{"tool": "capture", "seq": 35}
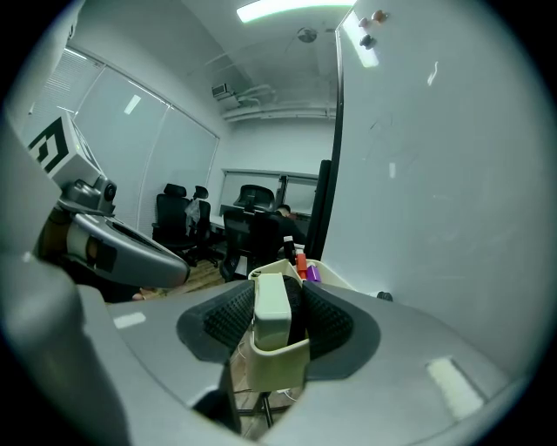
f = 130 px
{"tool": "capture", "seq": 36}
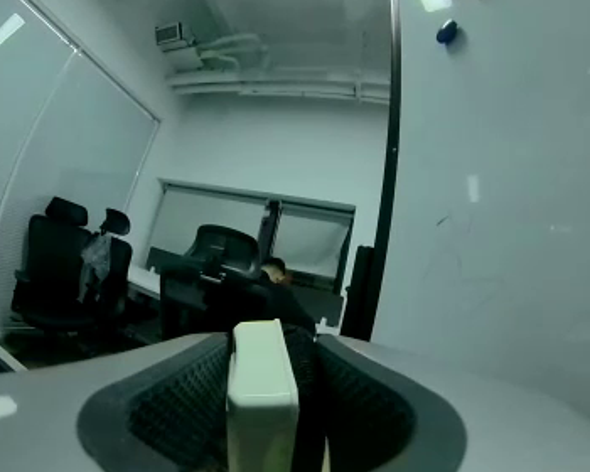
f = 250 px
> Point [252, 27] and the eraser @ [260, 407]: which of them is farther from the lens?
point [252, 27]
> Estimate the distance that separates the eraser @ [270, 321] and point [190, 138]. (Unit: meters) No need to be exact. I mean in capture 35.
roughly 2.7 meters
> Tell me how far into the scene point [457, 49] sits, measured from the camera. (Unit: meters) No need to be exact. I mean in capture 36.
roughly 0.2 meters
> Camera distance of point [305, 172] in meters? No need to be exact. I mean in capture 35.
roughly 2.1 meters
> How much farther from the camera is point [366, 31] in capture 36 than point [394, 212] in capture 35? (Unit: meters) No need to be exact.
1.9 meters
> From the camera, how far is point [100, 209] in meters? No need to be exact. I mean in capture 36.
roughly 2.0 meters
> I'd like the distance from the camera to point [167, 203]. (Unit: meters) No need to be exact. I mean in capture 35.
roughly 1.5 meters
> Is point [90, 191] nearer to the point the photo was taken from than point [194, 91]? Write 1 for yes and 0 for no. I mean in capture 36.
1
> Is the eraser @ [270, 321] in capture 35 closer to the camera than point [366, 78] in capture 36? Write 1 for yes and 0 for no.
1
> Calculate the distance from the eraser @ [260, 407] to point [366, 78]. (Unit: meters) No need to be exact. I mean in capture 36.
roughly 2.5 meters
